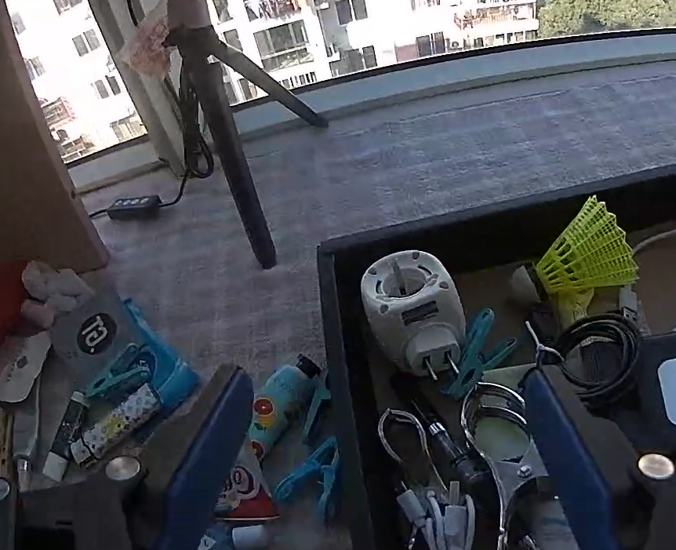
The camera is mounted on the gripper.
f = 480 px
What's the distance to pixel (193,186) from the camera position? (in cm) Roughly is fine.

It's 47 cm away.

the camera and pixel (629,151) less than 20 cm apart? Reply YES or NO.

NO.

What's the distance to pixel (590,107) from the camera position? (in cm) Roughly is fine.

42 cm from the camera.

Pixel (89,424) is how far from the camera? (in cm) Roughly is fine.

Its depth is about 32 cm.

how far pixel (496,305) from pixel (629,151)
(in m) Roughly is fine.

0.22 m or so.

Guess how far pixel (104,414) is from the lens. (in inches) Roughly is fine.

It's 13 in away.

